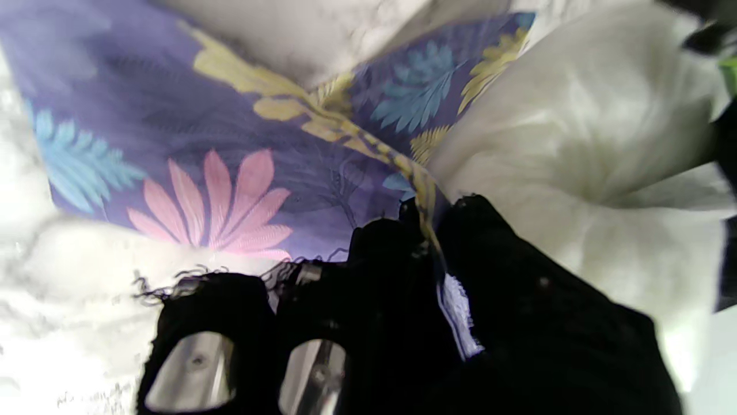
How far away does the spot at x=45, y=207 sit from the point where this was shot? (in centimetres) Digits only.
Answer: 13
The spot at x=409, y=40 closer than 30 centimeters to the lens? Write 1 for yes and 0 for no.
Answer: 1
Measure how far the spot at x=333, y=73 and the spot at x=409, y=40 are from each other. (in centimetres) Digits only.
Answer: 6
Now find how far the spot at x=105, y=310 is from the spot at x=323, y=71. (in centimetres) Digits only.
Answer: 18
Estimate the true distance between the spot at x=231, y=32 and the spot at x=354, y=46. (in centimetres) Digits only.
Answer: 7
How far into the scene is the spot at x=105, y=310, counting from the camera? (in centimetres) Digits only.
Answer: 17
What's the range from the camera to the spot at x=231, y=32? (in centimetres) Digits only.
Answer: 14
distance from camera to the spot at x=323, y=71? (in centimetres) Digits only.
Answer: 18
